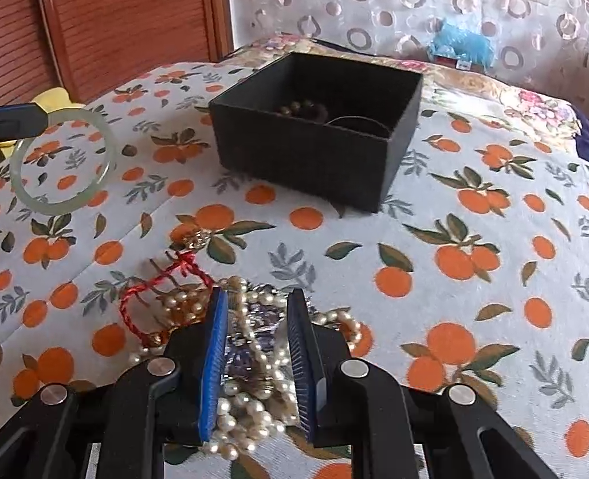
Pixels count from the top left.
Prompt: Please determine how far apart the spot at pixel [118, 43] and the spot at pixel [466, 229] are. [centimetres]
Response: 109.2 centimetres.

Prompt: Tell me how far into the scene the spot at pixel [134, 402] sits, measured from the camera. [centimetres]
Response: 6.3 centimetres.

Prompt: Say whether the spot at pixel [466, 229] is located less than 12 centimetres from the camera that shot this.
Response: Nope.

